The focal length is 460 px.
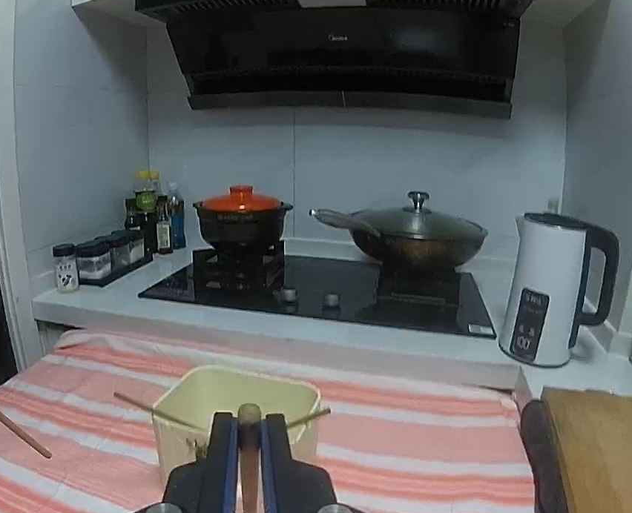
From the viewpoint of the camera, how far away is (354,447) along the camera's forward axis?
0.577 m

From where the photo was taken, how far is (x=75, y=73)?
99.1 centimetres

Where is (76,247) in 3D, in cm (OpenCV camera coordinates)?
(-56.3, -3.2, 97.7)

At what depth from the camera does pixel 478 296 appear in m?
1.030

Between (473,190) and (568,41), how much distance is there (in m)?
0.538

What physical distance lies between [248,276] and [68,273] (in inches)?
16.79

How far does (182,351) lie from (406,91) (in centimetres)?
83.9

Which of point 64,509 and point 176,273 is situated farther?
point 176,273

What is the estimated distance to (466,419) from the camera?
2.114ft

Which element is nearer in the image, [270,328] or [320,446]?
[320,446]

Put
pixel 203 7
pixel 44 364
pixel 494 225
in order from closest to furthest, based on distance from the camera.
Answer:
pixel 44 364 < pixel 203 7 < pixel 494 225

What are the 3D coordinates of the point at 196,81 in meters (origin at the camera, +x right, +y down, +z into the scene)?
(-0.324, -0.505, 1.202)

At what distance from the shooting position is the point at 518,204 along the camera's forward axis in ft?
3.967

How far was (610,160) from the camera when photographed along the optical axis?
83.4 centimetres

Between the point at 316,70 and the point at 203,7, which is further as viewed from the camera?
the point at 316,70

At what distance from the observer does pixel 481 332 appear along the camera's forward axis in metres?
0.829

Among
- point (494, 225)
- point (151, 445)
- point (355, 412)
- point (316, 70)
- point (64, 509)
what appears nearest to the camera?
point (64, 509)

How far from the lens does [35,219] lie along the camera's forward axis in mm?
910

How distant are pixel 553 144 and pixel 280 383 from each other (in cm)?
106.9

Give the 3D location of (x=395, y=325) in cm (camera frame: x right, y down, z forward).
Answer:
(15.2, 12.9, 85.7)

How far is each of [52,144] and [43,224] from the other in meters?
0.201

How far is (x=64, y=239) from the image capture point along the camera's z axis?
1.015 meters

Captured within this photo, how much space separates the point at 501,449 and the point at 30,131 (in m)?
1.108
